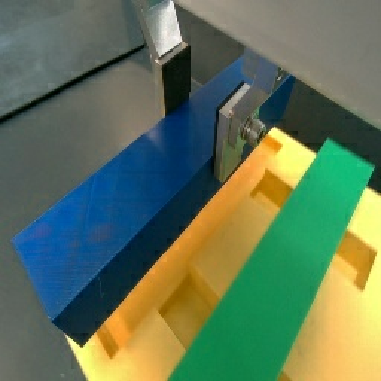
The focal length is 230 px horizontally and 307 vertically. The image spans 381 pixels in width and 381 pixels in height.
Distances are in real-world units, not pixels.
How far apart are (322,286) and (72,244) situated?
6.18 inches

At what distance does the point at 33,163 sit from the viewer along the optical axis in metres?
0.290

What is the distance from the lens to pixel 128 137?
0.317m

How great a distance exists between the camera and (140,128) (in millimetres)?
327

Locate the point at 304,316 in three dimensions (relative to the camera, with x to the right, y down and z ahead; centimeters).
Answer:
(6.2, 4.9, 12.0)

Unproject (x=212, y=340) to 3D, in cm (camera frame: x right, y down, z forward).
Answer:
(1.3, 5.6, 11.5)

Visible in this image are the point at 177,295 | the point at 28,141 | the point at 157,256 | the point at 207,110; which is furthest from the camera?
the point at 28,141

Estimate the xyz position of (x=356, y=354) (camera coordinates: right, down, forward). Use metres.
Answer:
(0.100, 0.073, 0.136)

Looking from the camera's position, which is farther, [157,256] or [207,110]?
[207,110]

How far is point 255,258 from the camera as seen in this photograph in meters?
0.137

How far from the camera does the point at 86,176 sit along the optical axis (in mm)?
280

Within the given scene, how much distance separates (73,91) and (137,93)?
10.4 cm

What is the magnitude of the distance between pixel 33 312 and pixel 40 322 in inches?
0.45

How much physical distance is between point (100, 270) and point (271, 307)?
88 millimetres

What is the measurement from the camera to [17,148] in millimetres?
304

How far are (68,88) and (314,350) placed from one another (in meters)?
0.411

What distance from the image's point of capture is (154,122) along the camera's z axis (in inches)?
13.18

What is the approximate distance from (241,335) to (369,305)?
9.9cm

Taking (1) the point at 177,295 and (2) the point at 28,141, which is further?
(2) the point at 28,141

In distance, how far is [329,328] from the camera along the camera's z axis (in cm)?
14.4

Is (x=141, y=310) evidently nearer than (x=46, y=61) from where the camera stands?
Yes

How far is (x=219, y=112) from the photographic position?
4.29 inches

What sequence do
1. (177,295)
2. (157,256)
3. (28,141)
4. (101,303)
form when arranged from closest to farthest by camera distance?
(101,303)
(157,256)
(177,295)
(28,141)
